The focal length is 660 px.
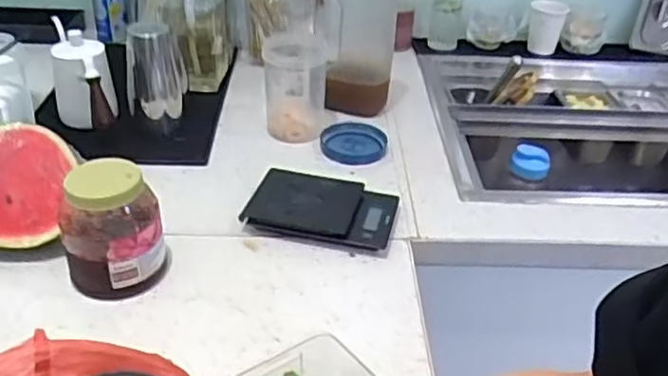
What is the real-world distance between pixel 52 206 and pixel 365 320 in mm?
386

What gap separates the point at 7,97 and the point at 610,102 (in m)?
1.079

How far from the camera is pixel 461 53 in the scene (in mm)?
1336

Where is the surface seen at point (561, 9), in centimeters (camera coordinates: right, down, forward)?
(45.0, -35.2, 131.4)

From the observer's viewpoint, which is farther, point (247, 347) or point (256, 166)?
point (256, 166)

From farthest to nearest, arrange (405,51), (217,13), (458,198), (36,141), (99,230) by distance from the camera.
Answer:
(405,51) → (217,13) → (458,198) → (36,141) → (99,230)

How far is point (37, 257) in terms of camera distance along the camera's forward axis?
0.785m

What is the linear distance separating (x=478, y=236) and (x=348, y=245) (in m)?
0.180

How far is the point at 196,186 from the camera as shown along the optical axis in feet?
3.125

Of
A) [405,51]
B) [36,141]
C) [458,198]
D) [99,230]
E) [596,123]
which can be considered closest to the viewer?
[99,230]

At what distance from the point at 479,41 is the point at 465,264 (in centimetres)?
61.1

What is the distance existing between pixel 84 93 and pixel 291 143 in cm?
32.2

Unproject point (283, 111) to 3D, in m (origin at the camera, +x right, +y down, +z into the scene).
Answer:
(-0.084, -0.126, 1.097)

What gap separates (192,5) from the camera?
41.99 inches

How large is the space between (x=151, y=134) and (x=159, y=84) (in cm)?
10.3

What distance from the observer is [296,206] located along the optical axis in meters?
0.852

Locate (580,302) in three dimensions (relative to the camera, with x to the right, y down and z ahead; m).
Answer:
(0.350, 0.163, 0.943)

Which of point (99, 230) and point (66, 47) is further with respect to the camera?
point (66, 47)

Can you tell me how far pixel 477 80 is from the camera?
131.6cm

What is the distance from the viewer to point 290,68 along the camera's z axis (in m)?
1.022

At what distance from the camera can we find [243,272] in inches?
30.81

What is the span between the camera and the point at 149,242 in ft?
2.381

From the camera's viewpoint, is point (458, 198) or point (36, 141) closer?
point (36, 141)
